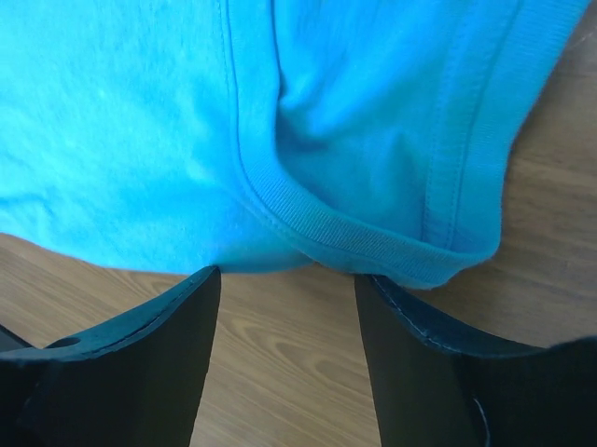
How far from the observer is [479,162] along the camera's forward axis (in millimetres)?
108

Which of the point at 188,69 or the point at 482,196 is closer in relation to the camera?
the point at 482,196

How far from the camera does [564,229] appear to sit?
0.111 metres

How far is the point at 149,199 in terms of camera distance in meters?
0.166

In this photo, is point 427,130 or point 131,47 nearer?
point 427,130

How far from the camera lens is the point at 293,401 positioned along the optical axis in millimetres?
216

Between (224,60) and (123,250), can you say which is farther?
(123,250)

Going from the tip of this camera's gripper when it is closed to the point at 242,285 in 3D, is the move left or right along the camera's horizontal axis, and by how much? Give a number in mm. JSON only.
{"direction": "left", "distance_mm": 24}

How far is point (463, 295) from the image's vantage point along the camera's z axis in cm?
13.6

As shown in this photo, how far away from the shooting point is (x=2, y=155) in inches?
7.96

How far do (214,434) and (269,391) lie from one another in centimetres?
10.0

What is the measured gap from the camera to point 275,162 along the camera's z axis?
0.127 meters

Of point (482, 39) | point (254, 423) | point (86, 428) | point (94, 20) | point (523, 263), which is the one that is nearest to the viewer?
point (86, 428)

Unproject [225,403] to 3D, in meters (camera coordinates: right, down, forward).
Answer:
(-0.052, 0.123, 0.254)

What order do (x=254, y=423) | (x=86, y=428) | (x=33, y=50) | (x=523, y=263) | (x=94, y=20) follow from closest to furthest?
(x=86, y=428) → (x=523, y=263) → (x=94, y=20) → (x=33, y=50) → (x=254, y=423)

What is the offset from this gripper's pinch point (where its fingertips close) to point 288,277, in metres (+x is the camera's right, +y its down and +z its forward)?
(0.000, 0.005, 0.024)

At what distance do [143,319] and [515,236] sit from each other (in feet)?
0.372

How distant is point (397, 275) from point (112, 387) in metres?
0.093

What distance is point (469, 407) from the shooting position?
0.182 feet

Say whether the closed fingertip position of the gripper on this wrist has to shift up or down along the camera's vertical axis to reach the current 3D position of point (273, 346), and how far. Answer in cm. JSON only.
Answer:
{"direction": "down", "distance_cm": 4.7}

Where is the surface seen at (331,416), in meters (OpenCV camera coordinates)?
(0.018, 0.107, 0.206)

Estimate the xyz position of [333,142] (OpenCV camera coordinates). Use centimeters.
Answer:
(1.1, -2.8, 12.5)

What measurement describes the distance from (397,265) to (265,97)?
72 millimetres

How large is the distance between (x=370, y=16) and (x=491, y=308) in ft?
0.351

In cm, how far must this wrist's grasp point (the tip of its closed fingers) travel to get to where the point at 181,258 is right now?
5.2

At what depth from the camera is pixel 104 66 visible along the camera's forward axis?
15.1 centimetres

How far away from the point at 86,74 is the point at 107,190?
0.170 ft
